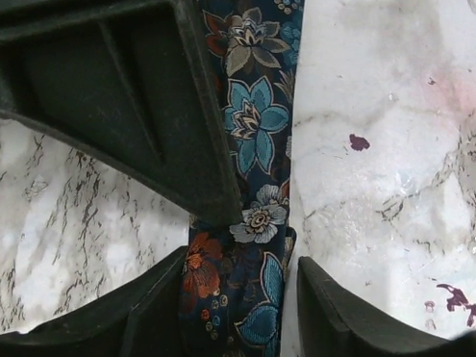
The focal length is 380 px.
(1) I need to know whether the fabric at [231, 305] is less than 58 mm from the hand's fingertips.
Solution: Yes
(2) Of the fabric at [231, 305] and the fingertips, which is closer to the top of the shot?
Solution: The fingertips
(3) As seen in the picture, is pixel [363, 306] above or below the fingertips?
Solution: Below
